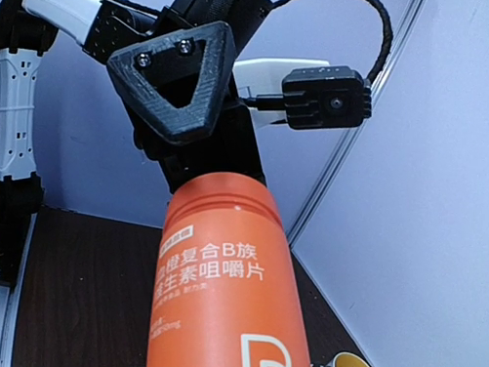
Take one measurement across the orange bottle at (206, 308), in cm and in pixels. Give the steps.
Actual size: about 4.5 cm
Endpoints: (152, 308), (300, 308)
Size in pixels = 300 - 152 = 148 px
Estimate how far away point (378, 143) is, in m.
0.808
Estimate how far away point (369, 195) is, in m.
0.810
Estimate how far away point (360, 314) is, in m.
0.750
